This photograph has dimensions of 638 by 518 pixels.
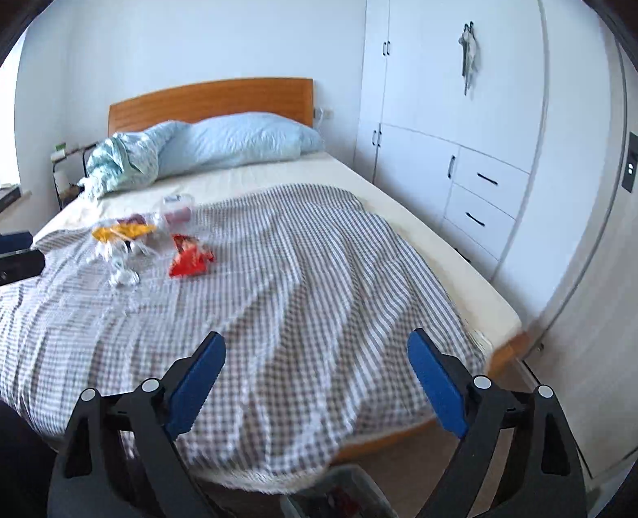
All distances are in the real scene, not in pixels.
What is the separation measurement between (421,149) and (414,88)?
0.41m

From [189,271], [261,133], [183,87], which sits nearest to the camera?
[189,271]

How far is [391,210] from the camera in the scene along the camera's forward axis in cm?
83.3

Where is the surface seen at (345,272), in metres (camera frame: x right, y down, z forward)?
(0.055, 0.027, 0.520)

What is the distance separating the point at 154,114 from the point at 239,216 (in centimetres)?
159.8

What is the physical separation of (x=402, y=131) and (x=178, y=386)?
1.74m

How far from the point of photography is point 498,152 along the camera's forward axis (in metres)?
0.78

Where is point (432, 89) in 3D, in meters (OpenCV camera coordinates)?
(0.630, -0.940, 1.051)

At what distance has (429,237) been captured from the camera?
68.9cm

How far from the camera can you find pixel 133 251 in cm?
54.4

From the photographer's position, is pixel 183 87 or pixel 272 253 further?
pixel 183 87

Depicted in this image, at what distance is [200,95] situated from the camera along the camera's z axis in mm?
1471

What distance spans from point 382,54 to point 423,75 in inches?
23.68

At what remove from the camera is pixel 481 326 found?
40.3 cm

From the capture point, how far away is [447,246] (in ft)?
2.14

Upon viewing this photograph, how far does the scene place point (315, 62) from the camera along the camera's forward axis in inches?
63.72

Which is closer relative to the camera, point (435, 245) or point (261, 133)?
point (435, 245)

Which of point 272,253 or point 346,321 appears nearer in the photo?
point 346,321

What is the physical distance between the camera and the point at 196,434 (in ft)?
0.76

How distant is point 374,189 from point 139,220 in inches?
34.79

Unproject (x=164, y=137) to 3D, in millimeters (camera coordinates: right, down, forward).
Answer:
(-847, -675, 1070)

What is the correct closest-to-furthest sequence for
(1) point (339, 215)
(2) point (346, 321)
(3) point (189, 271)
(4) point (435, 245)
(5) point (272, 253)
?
(2) point (346, 321) < (3) point (189, 271) < (5) point (272, 253) < (4) point (435, 245) < (1) point (339, 215)

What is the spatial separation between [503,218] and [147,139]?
5.579 ft
